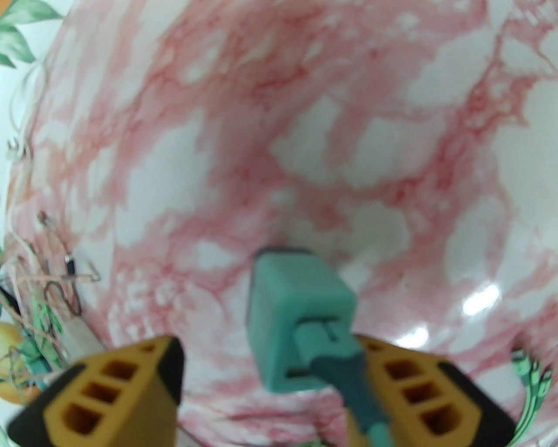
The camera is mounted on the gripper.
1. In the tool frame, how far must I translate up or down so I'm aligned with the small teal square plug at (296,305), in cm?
In the gripper's own frame, the vertical correction needed to align with the small teal square plug at (296,305) is 2.1cm up.
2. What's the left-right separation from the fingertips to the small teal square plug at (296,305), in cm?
The TCP must translate sideways to align with the small teal square plug at (296,305), by 0.8cm to the right.
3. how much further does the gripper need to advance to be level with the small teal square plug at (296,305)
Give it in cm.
Along the tool axis, the small teal square plug at (296,305) sits beyond the tool tip by 0.5cm.
